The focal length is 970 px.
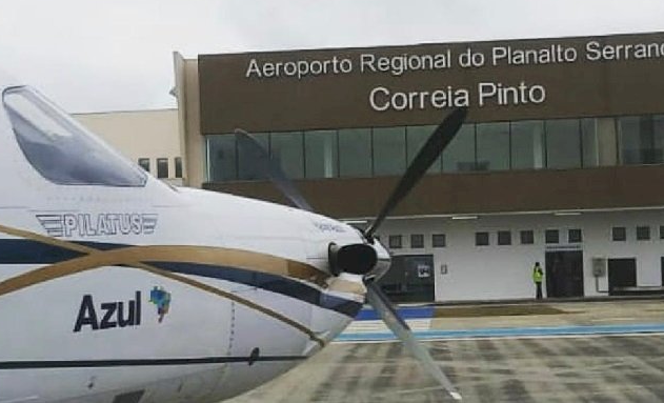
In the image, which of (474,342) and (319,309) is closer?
(319,309)

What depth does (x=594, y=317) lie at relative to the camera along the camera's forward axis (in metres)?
26.2

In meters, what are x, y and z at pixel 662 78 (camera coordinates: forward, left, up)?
(37.16, -12.64, 4.71)

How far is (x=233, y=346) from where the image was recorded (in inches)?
191

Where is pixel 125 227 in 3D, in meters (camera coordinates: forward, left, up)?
(4.11, 0.88, -0.11)

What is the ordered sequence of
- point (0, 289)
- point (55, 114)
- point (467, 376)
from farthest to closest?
1. point (467, 376)
2. point (55, 114)
3. point (0, 289)

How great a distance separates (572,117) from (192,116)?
14.8 m

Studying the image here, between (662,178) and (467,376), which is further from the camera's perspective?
(662,178)

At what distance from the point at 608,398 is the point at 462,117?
5.50m

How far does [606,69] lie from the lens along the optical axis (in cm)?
3723

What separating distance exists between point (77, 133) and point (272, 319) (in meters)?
1.55

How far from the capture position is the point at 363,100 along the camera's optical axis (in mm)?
37561

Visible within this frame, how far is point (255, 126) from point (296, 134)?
163cm

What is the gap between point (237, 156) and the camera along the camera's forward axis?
3770 centimetres

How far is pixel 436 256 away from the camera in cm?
3860

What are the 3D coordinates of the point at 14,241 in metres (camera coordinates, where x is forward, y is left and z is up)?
(3.48, 1.14, -0.14)

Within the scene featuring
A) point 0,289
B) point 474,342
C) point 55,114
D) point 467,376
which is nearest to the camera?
point 0,289

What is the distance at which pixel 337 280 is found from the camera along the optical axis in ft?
19.8

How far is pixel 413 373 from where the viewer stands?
14.8 m

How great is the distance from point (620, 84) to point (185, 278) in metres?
35.1

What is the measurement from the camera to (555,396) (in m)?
11.9

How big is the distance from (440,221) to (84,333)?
35.0 meters

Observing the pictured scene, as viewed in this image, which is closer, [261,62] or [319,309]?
[319,309]
